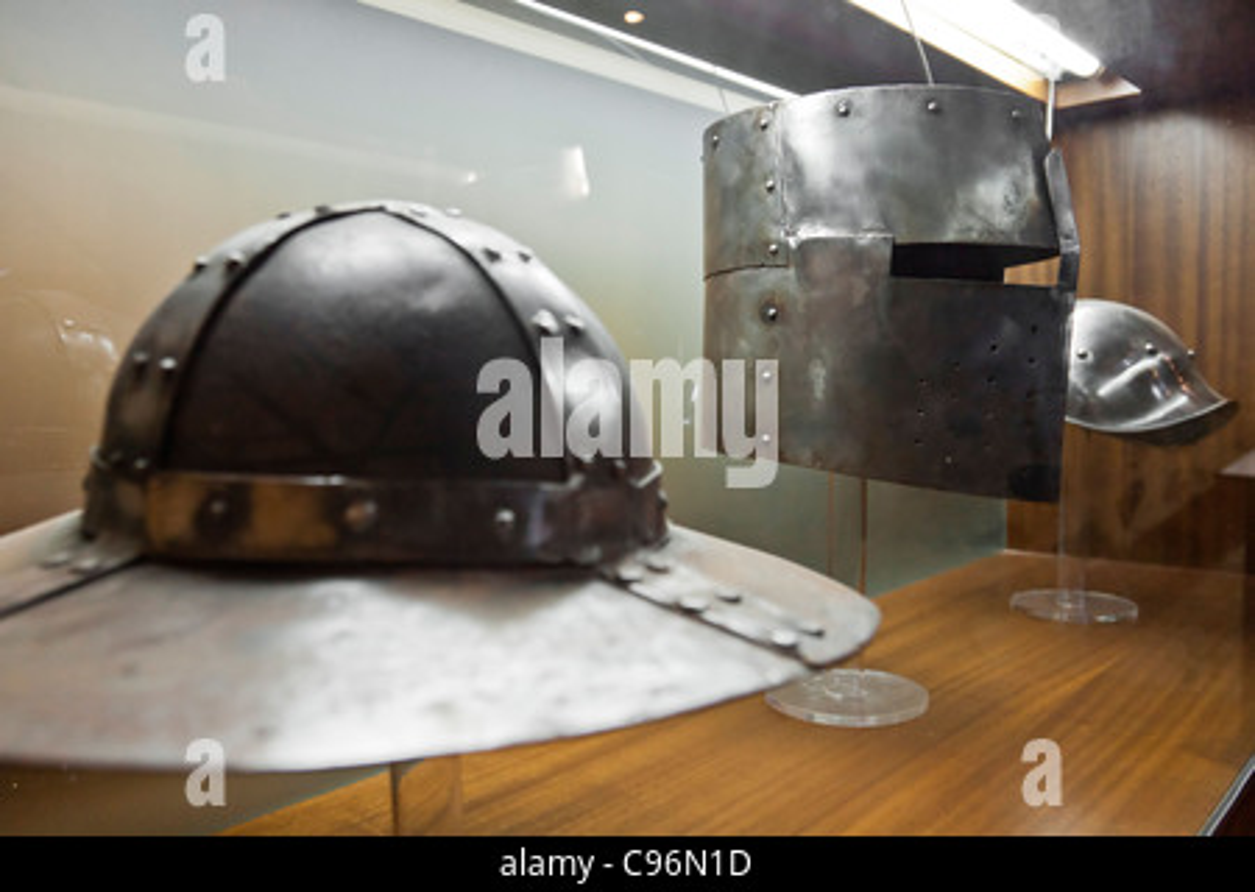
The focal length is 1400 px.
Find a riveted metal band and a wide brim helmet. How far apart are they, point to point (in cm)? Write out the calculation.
Riveted metal band: at (397, 517), depth ≈ 57.4 cm
Wide brim helmet: at (1139, 377), depth ≈ 122.9 cm
Gap across the image ≈ 55.2 cm
Depth gap = 122.9 − 57.4 = 65.5 cm
Straight-line distance = √(gap across the image² + depth gap²) = √(55.2² + 65.5²) = 85.7 cm
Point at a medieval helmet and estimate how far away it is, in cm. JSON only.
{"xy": [896, 282], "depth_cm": 90.0}
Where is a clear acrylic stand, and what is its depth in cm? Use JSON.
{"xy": [854, 681], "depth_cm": 104.9}
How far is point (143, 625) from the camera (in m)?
0.548
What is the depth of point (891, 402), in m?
0.907
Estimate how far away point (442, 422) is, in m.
0.585
